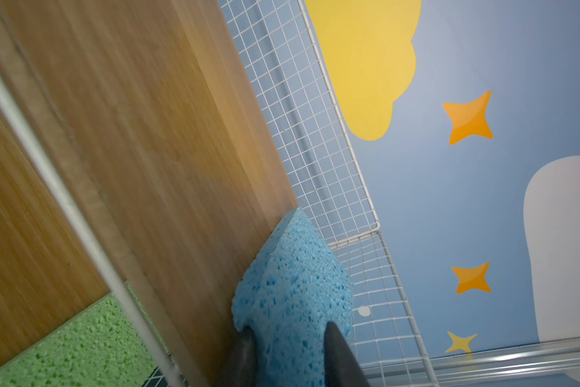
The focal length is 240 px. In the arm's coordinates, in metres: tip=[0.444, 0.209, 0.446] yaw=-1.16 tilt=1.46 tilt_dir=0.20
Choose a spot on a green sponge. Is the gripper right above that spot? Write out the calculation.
Green sponge: at (66, 385)
Spot straight below the gripper: (282, 335)
Offset right in the image ≈ 0.012 m, after correcting for the viewing angle (in raw pixels, the point is left of the landing spot)
Offset up in the image ≈ 0.006 m, after correcting for the viewing angle (in raw pixels, the point is below the landing spot)
Image right, in the arm's axes = (cos(yaw), sin(yaw)) = (cos(-1.16), sin(-1.16)) = (0.399, -0.917)
Image up, in the arm's axes = (-sin(yaw), cos(yaw)) = (0.917, 0.399)
Move = offset right * image right + offset up * image up = 0.012 * (0.399, -0.917) + 0.006 * (0.917, 0.399) = (0.010, -0.009) m
Goal = tip + move = (0.444, 0.209) + (0.010, -0.009) = (0.454, 0.200) m
Length of the move = sqrt(0.010^2 + (-0.009)^2) = 0.013 m
Lined up (within 0.02 m)? 0.013 < 0.02, so yes
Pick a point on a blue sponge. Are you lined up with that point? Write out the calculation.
Blue sponge: at (294, 292)
Spot straight below the gripper: (282, 335)
Offset right in the image ≈ -0.003 m
Offset up in the image ≈ 0.013 m
Image right, in the arm's axes = (cos(yaw), sin(yaw)) = (cos(-1.16), sin(-1.16)) = (0.399, -0.917)
Image up, in the arm's axes = (-sin(yaw), cos(yaw)) = (0.917, 0.399)
Move = offset right * image right + offset up * image up = -0.003 * (0.399, -0.917) + 0.013 * (0.917, 0.399) = (0.011, 0.008) m
Goal = tip + move = (0.444, 0.209) + (0.011, 0.008) = (0.455, 0.217) m
Length of the move = sqrt(0.011^2 + 0.008^2) = 0.014 m
Lined up (within 0.02 m)? 0.014 < 0.02, so yes
